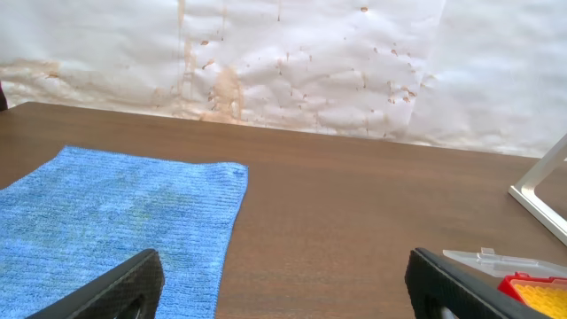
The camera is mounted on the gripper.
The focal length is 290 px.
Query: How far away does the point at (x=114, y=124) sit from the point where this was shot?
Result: The camera is 21.6 in from the point at (x=114, y=124).
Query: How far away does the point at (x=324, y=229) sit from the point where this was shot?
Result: The camera is 14.4 in from the point at (x=324, y=229).
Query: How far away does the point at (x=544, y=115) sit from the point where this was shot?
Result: The camera is 23.5 in from the point at (x=544, y=115).
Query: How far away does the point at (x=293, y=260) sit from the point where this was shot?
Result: The camera is 12.4 in from the point at (x=293, y=260).
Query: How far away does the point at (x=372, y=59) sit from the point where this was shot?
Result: The camera is 21.7 in from the point at (x=372, y=59).
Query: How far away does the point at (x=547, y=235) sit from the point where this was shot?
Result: The camera is 15.8 in from the point at (x=547, y=235).
